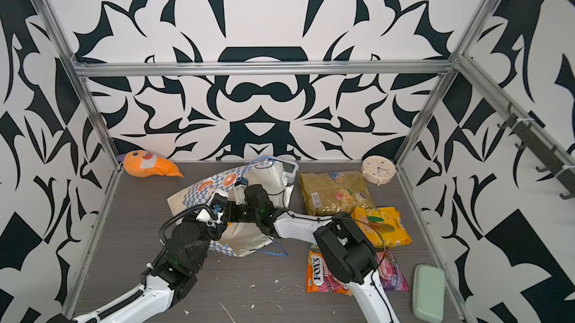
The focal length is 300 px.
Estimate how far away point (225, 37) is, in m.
0.896
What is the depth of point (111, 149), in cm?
119.7
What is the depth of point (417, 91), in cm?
103.5
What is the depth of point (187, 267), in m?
0.618
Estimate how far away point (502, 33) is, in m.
0.786
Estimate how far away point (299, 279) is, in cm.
90.9
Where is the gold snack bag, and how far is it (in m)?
(322, 192), 1.074 m
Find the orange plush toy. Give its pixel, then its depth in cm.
(136, 163), 112.4 cm
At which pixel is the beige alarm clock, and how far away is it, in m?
(377, 170), 1.172 m
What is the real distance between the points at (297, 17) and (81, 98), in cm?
75.4
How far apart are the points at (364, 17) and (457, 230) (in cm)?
71.2
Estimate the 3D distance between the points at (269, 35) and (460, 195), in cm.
77.5
